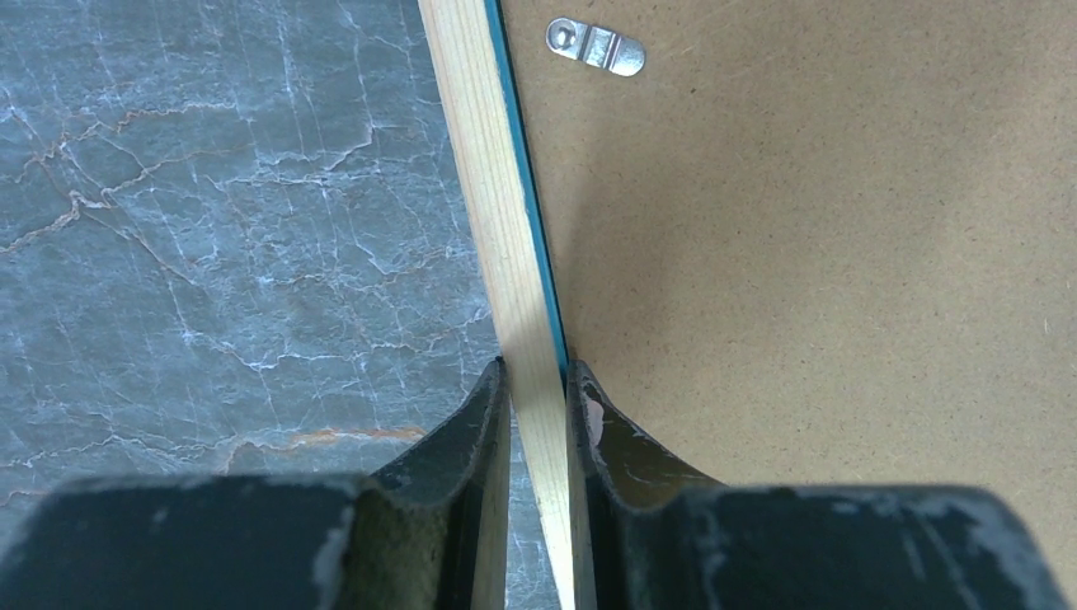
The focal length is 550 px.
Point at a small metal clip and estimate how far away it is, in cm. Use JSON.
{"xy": [592, 45], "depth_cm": 12.9}
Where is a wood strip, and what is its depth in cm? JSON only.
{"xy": [544, 426], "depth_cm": 16.2}
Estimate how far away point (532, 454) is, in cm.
16.4
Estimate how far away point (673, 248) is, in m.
0.143
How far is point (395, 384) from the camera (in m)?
0.175
